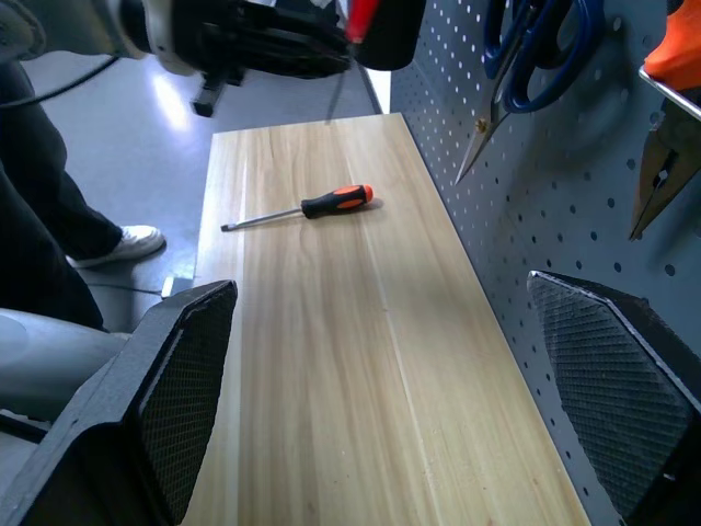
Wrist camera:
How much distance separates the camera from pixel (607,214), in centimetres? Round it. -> 23 centimetres
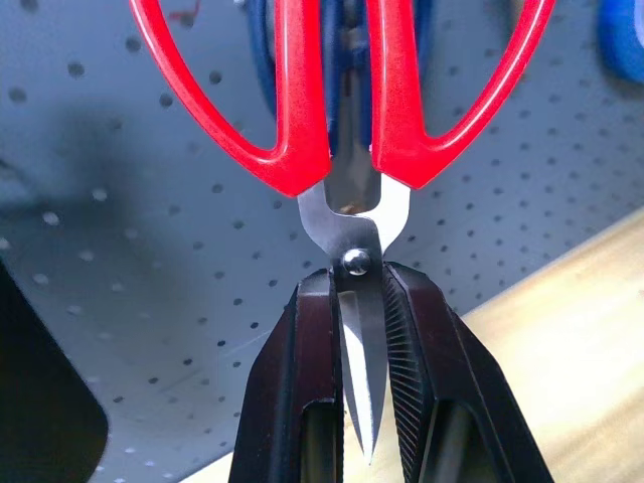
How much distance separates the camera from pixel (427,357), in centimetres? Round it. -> 7 centimetres
